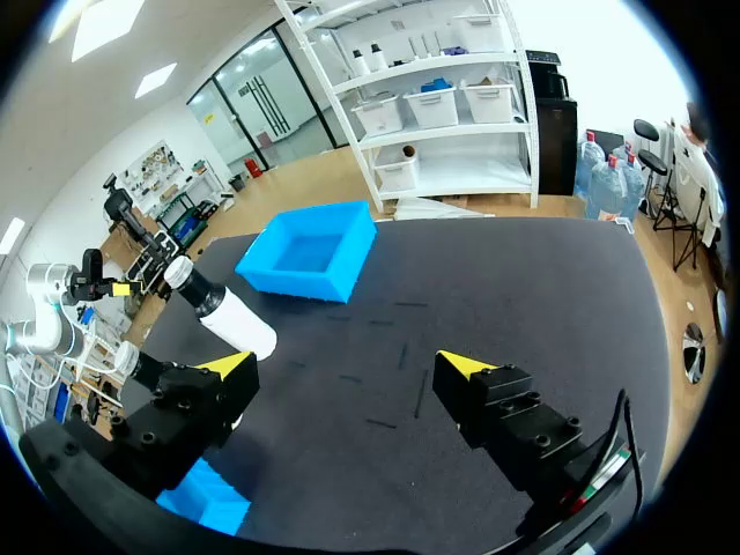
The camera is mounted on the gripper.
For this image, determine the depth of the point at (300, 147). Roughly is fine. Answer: 12 feet
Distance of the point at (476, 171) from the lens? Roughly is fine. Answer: 5 feet
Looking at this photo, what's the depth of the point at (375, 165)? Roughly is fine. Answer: 5 feet
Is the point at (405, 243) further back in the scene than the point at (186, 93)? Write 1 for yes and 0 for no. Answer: 0
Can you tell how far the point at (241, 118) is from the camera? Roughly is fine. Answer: 11 feet
